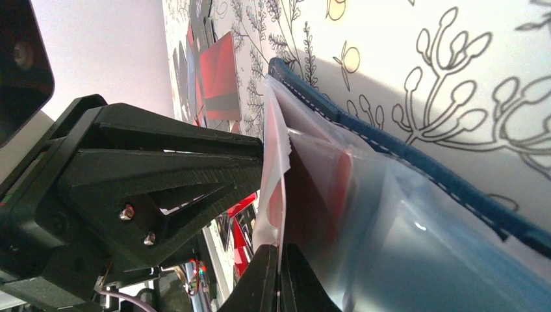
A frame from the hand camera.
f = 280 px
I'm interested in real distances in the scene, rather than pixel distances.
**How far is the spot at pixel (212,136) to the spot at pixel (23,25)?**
The estimated distance from the spot at pixel (23,25) to the spot at pixel (212,136) is 77 mm.

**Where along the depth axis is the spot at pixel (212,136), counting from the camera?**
The scene depth at the spot at pixel (212,136) is 135 mm.

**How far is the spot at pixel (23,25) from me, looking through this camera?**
Seen from the camera, the spot at pixel (23,25) lies at a depth of 96 mm.

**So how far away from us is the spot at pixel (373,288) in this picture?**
Along the camera's viewing axis, the spot at pixel (373,288) is 77 mm out.

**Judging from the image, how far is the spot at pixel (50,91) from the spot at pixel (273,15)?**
The actual distance between the spot at pixel (50,91) and the spot at pixel (273,15) is close to 96 mm.

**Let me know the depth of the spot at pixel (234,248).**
The picture puts the spot at pixel (234,248) at a depth of 250 mm.

